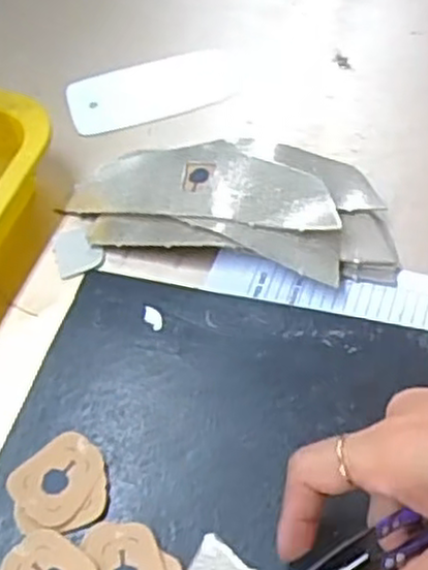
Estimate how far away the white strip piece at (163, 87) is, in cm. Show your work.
Opposite edges: (68, 111), (239, 69)
Real span ≈ 11.5 cm
Apparent span = sqrt((239 - 68)^2 + (111 - 69)^2) = 176 px
Focal length ≈ 770 px
Depth = focal length * real span / apparent span = 770 * 11.5 / 176 = 50.3 cm
